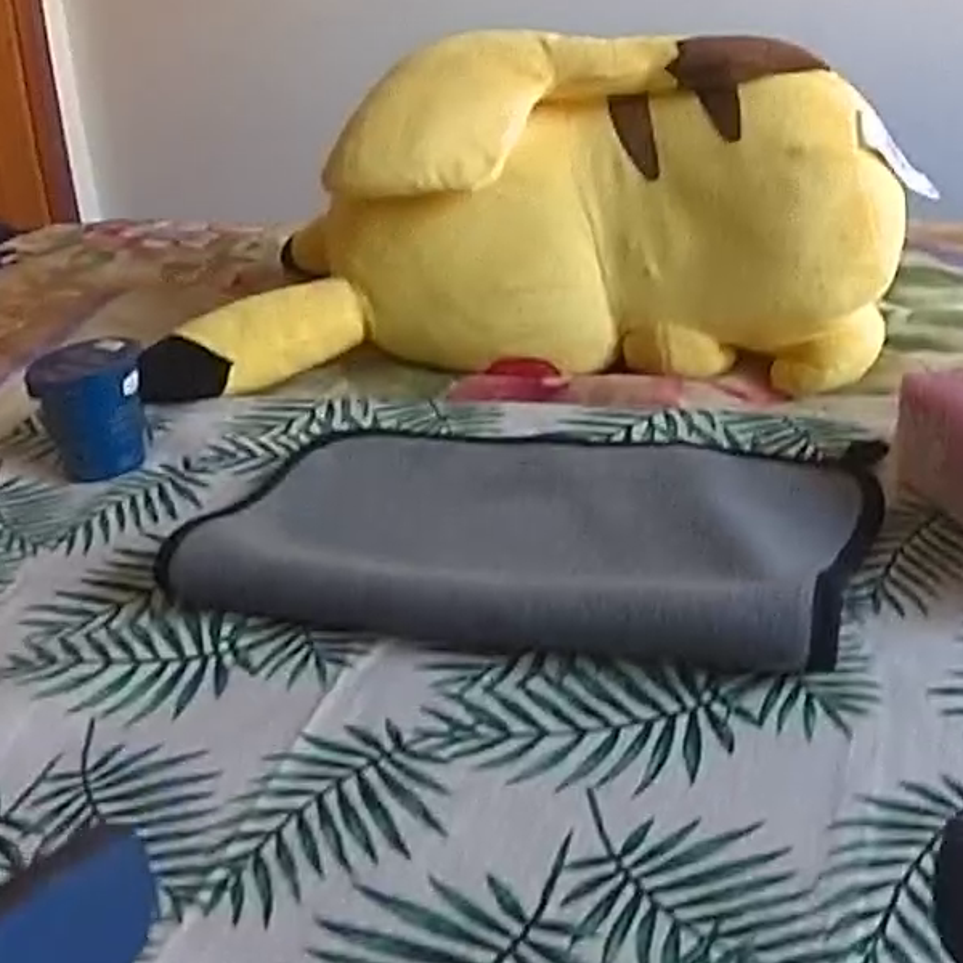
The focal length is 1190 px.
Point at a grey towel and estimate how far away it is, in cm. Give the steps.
Position in the image: (475, 546)
Edges: (173, 536), (856, 563)
Size in pixels = √((856 - 173)² + (563 - 536)²) = 684 px
Actual size ≈ 28.7 cm
Depth = focal length × actual size / size in pixels = 1190 × 28.7 / 684 = 49.9 cm
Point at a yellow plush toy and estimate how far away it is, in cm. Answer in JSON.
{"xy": [663, 206], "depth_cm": 69.7}
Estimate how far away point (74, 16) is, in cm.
178.8
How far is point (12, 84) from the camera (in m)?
1.721
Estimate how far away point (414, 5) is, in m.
1.653
